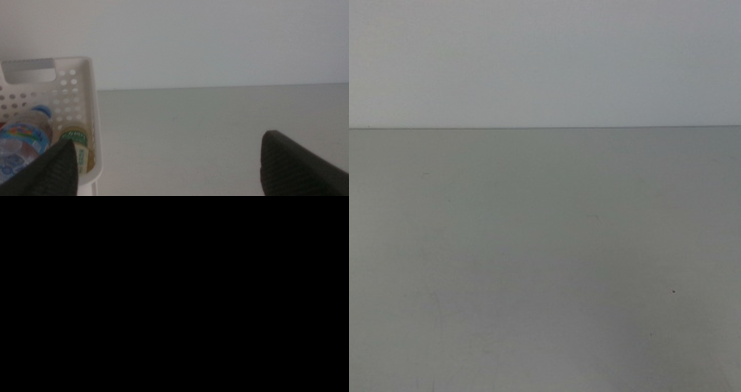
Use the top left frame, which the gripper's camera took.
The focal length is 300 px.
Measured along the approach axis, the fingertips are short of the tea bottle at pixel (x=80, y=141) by 28.7 centimetres.
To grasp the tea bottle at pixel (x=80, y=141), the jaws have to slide left.
